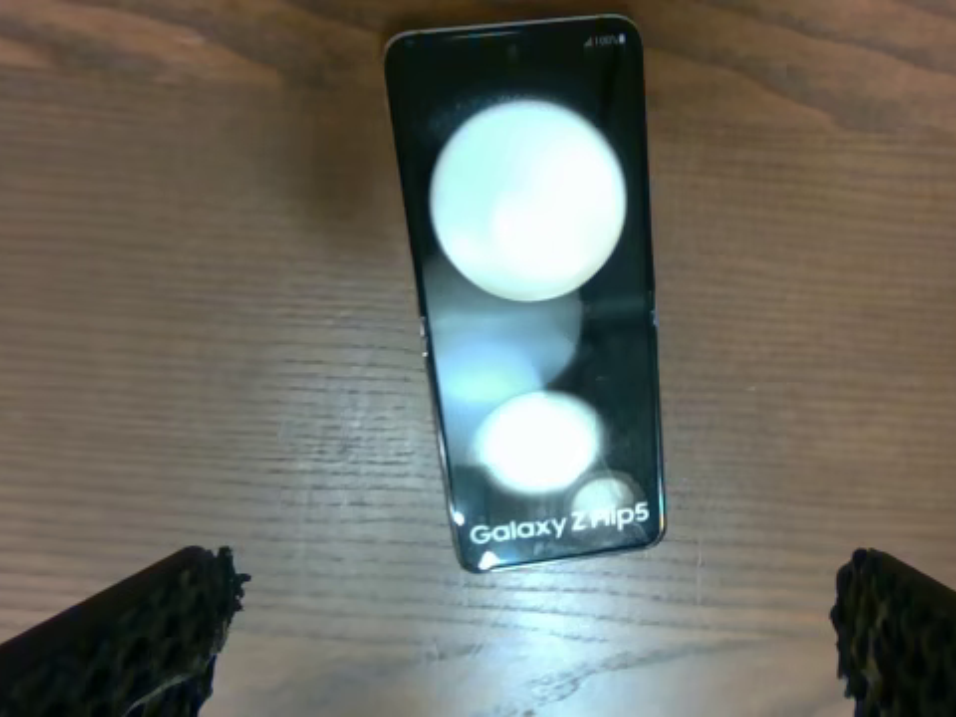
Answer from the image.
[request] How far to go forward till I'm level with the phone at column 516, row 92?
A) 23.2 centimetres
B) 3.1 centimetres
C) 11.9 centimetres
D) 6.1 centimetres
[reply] C
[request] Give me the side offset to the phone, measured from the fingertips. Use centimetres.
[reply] left: 0.5 centimetres
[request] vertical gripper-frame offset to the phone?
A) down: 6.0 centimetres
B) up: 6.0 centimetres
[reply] B
